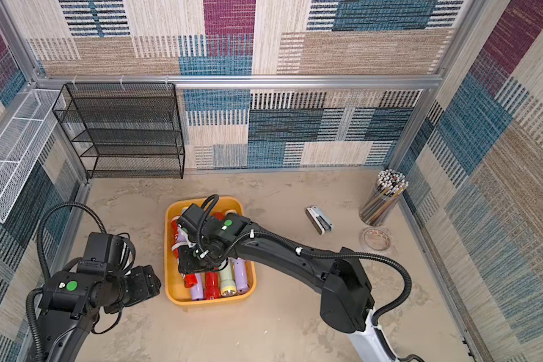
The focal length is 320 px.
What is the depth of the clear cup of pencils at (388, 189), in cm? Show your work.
Physical size ≈ 12.2 cm
Endpoints: (378, 208), (397, 170)
Size in pixels = √((397 - 378)² + (208 - 170)²) = 42 px
Depth = focal length · physical size / size in pixels = 320 · 12.2 / 42 = 93.0 cm
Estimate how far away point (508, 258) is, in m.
0.754
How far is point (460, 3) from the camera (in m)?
0.822
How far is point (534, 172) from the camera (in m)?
0.683
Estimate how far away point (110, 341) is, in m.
0.840
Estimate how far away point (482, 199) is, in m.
0.829
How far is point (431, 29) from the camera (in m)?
0.866
